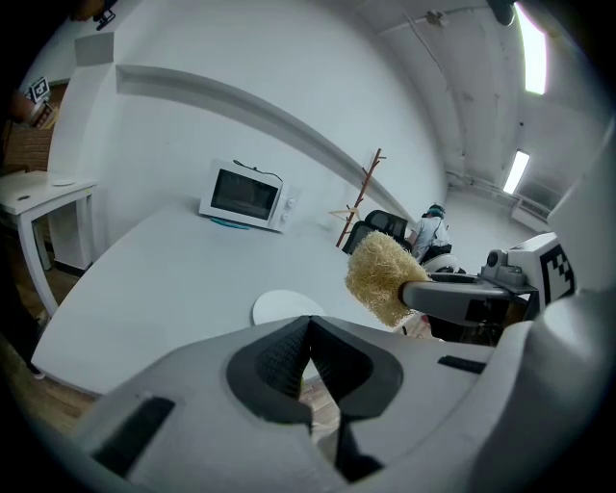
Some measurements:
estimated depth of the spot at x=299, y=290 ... 36.7 centimeters
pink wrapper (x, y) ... not in view
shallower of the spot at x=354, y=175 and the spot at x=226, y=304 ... the spot at x=226, y=304
